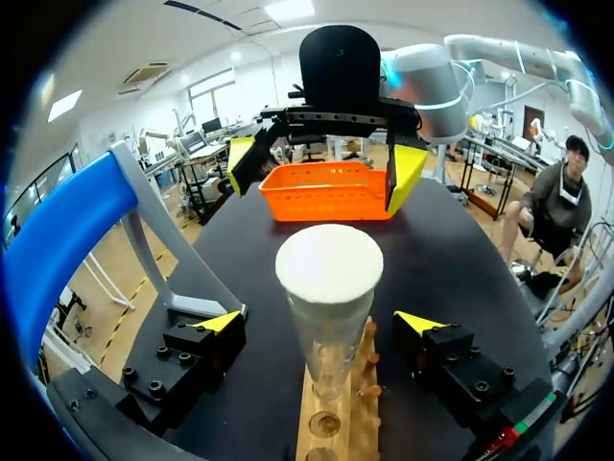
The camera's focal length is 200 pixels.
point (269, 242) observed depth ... 15.8 inches
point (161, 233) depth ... 6.6 inches
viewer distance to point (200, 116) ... 180.0 inches
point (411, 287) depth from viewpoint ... 11.2 inches
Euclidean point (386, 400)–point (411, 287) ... 6.8 inches
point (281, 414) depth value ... 6.4 inches
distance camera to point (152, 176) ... 77.4 inches
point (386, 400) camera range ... 6.4 inches
